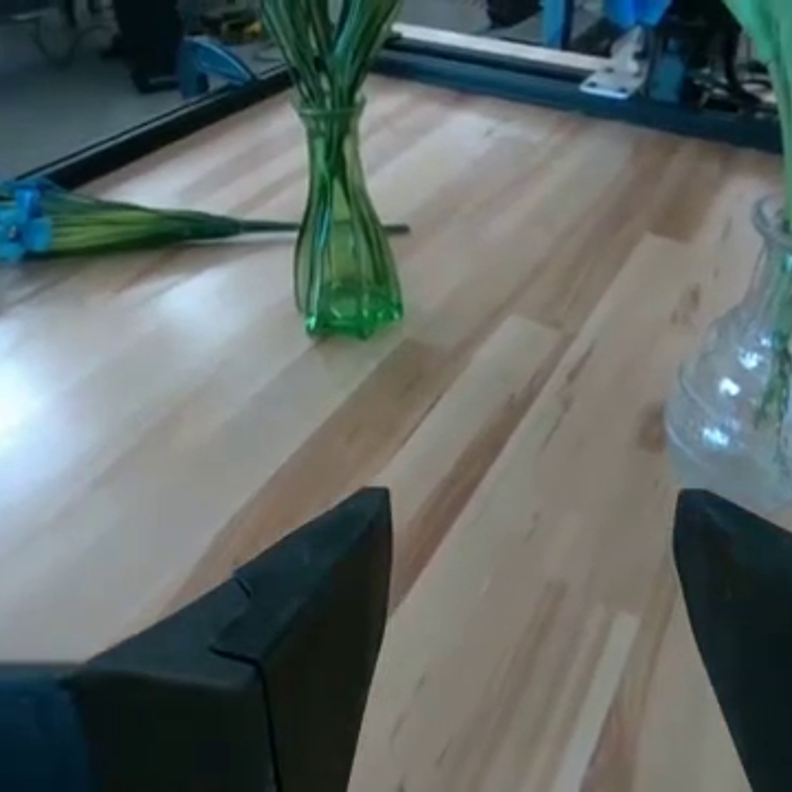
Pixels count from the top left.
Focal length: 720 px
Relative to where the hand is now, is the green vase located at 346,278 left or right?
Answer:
Left.
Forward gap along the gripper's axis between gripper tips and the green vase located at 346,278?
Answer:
Approximately 311mm.
